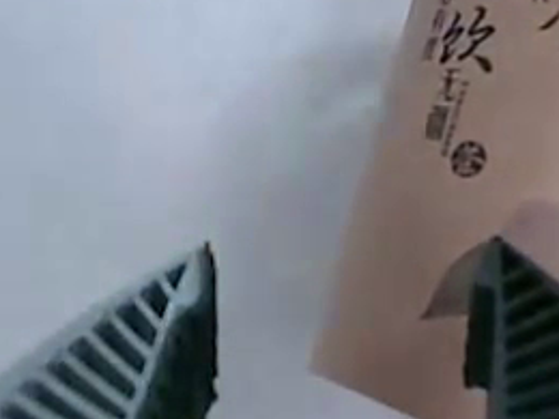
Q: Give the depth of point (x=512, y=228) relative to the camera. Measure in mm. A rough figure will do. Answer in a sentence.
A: Point (x=512, y=228) has a depth from the camera of 142 millimetres.
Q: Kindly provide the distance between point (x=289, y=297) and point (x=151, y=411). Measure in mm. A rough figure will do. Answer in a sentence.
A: The real-world distance between point (x=289, y=297) and point (x=151, y=411) is approximately 79 millimetres.
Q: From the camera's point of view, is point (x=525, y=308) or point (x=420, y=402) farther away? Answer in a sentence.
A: As for point (x=420, y=402) and point (x=525, y=308), the farther away is point (x=420, y=402).
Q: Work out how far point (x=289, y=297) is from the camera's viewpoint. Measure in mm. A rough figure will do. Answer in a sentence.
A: The estimated depth of point (x=289, y=297) from the camera is 185 millimetres.
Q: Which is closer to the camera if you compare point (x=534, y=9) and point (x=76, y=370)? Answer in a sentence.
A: Measured from the camera, the closer of point (x=534, y=9) and point (x=76, y=370) is point (x=76, y=370).
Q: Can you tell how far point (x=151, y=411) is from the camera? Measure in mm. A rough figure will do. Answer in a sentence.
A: Point (x=151, y=411) sits 107 millimetres from the camera.
